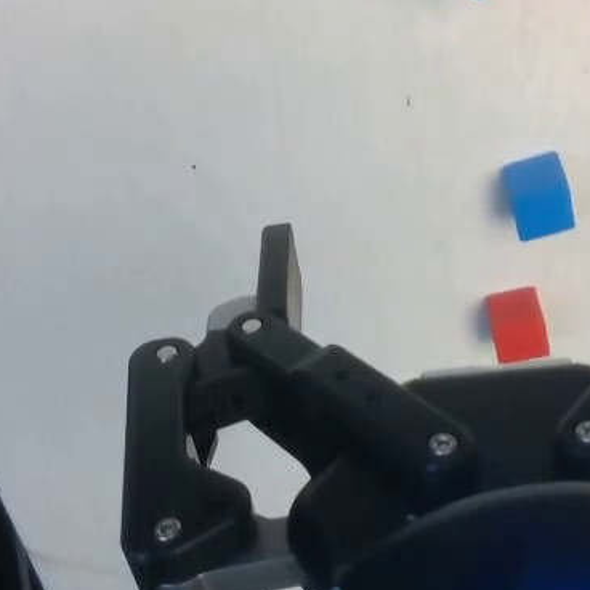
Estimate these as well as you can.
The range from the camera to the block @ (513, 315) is 54 cm.
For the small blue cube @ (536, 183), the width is 3 cm.
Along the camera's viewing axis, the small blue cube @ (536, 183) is 49 cm out.
